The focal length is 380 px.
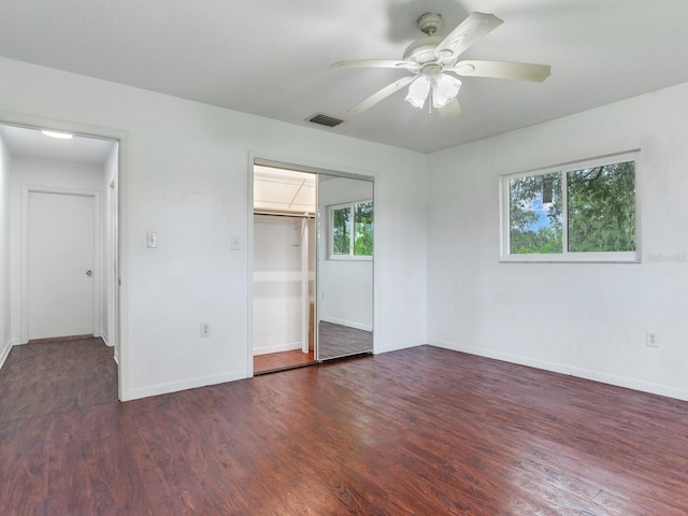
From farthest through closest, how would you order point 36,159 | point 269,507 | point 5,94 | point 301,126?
point 36,159, point 301,126, point 5,94, point 269,507

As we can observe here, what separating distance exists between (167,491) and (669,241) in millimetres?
3854

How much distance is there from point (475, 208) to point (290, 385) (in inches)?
111

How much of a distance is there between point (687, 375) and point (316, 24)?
368 cm

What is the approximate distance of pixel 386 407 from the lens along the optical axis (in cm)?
287

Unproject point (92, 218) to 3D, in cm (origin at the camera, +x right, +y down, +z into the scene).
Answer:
(-363, -57, 554)

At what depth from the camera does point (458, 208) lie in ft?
15.1

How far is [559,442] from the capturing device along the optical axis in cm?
232

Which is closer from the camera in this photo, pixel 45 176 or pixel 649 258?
pixel 649 258

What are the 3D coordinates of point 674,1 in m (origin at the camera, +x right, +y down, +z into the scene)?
(1.72, -1.33, 1.99)

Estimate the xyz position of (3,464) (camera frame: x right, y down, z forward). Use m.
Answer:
(-1.83, 1.11, 2.06)

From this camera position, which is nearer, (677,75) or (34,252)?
(677,75)

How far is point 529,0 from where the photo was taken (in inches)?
77.9

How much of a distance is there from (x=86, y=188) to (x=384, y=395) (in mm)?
5022

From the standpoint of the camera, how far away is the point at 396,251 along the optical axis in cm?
469

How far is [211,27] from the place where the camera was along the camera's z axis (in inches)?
88.0

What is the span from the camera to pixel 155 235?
10.2 feet

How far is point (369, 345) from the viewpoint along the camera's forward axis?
448 cm

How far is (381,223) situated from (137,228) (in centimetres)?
258

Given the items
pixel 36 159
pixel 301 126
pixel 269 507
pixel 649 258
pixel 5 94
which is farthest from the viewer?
pixel 36 159

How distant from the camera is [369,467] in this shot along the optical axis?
2.05m

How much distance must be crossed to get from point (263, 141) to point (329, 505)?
10.0 ft

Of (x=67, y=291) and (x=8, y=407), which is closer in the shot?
(x=8, y=407)
